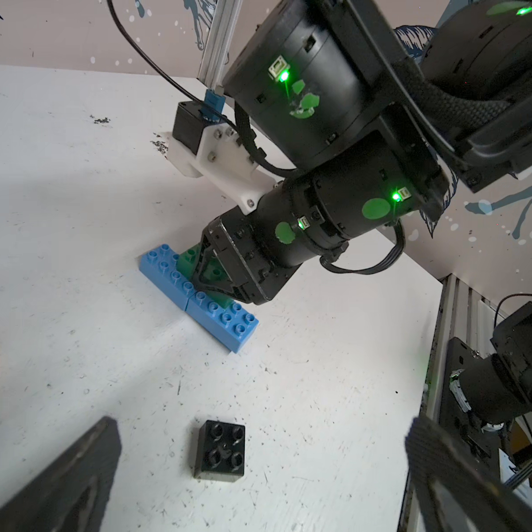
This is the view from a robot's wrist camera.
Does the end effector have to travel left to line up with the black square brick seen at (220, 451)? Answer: yes
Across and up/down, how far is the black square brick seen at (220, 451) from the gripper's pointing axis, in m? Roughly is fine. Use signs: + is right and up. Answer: (-0.03, -0.12)
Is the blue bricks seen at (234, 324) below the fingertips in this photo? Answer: no
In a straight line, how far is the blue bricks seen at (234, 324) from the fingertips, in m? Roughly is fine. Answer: 0.20
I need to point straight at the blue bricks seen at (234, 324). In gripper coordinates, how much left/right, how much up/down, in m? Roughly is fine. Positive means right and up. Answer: (-0.03, -0.09)
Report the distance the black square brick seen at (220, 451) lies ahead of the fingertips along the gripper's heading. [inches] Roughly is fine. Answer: 3
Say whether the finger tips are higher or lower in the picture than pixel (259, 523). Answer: higher
